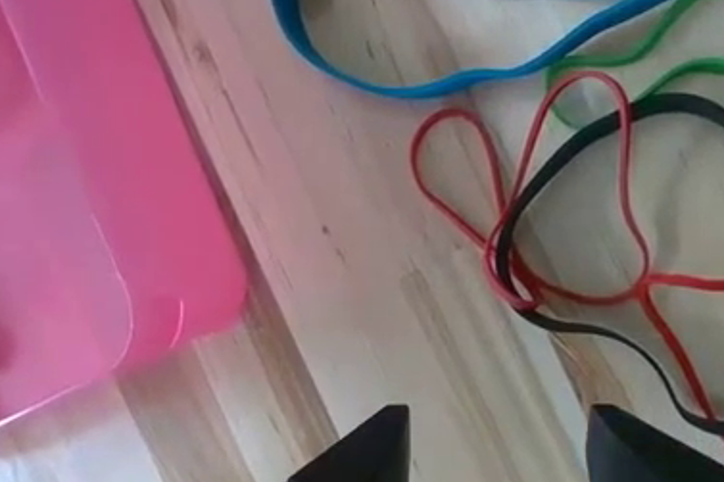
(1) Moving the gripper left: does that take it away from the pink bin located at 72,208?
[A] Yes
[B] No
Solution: [B]
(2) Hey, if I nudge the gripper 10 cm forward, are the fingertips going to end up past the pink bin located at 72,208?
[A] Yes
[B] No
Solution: [B]
